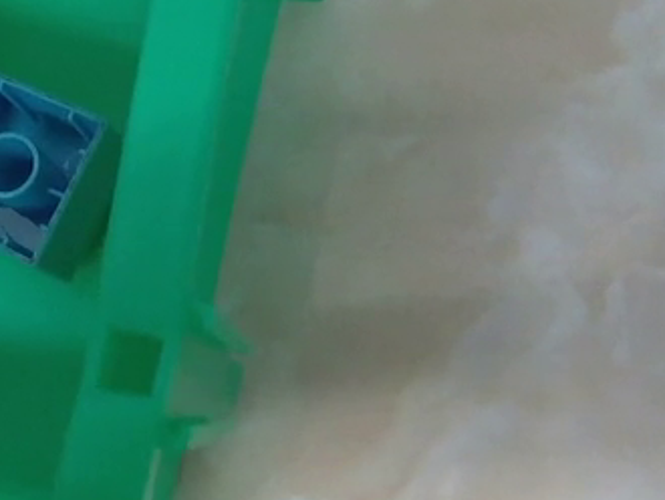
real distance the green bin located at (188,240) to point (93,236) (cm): 8
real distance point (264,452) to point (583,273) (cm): 7
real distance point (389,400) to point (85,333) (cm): 7
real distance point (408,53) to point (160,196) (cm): 10
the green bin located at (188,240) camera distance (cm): 10
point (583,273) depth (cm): 17
